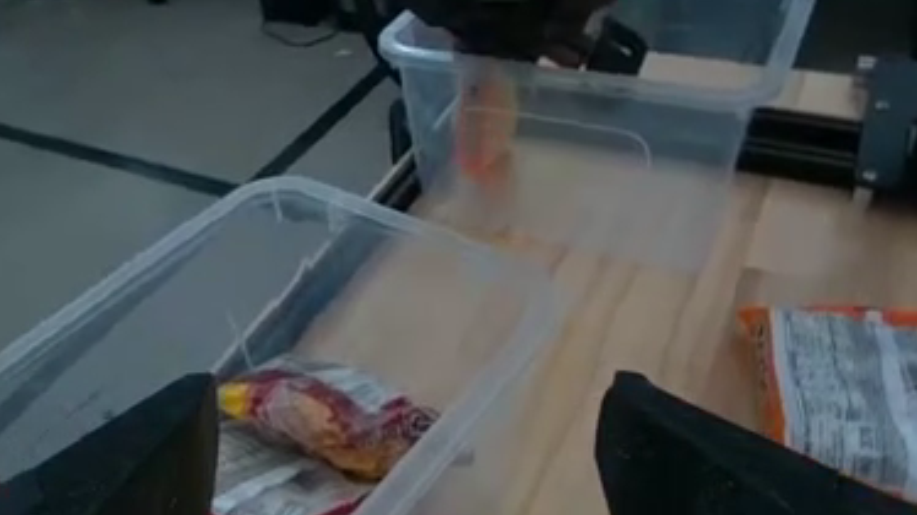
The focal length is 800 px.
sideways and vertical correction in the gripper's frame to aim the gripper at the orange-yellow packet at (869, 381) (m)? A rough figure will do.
right 0.26m / down 0.13m
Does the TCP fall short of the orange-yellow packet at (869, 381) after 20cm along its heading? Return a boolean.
true
